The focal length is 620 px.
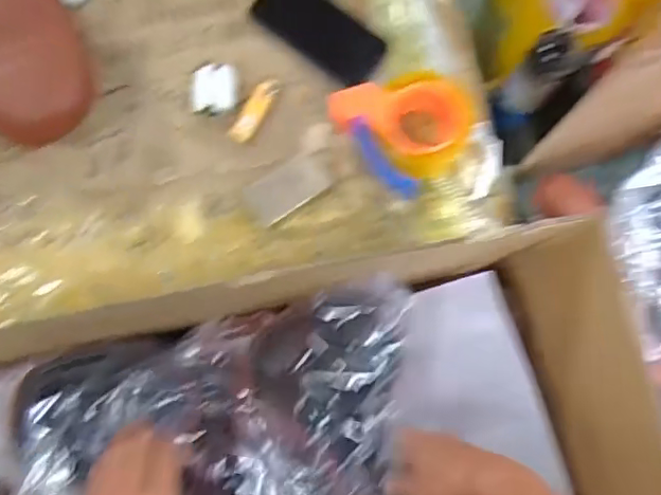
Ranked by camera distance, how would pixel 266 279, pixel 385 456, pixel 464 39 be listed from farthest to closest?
pixel 464 39 → pixel 385 456 → pixel 266 279

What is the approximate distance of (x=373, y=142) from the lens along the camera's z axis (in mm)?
678

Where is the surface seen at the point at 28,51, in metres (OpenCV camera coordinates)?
(-0.329, -0.214, 0.656)

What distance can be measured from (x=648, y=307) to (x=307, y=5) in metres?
0.534

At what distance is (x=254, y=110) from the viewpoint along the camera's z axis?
0.717 meters

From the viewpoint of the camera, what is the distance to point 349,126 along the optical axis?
68.5cm

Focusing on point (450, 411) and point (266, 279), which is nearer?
point (266, 279)

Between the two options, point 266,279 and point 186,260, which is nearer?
point 266,279

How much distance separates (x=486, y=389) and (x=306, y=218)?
279mm

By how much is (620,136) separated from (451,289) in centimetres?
23.8

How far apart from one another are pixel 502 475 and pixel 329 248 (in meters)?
0.300

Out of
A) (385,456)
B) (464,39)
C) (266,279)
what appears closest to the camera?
(266,279)

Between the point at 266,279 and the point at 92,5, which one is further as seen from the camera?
the point at 92,5

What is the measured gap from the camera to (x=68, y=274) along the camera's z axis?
686mm

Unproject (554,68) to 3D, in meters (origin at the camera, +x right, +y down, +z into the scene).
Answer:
(0.242, -0.194, 0.682)

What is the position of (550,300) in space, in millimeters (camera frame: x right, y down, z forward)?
(252, 61, 723)

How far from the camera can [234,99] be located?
70.8 cm

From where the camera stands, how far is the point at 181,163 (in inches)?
27.77

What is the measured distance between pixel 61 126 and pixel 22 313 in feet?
0.698

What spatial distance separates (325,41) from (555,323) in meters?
0.457

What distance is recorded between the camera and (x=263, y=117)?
721mm

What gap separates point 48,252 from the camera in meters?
0.684

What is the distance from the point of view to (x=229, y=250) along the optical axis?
2.213 feet
